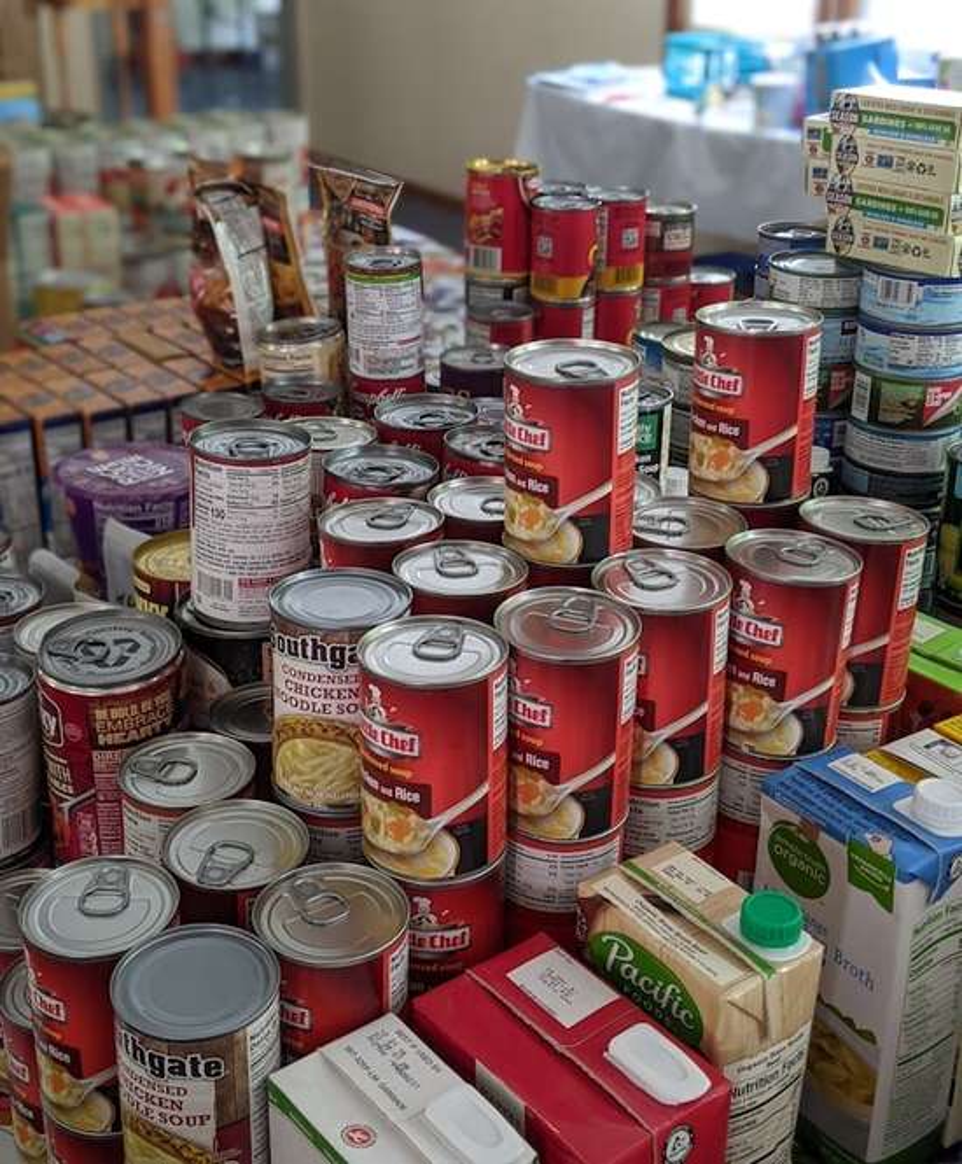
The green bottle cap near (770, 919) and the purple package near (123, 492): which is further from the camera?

The purple package is the farther one.

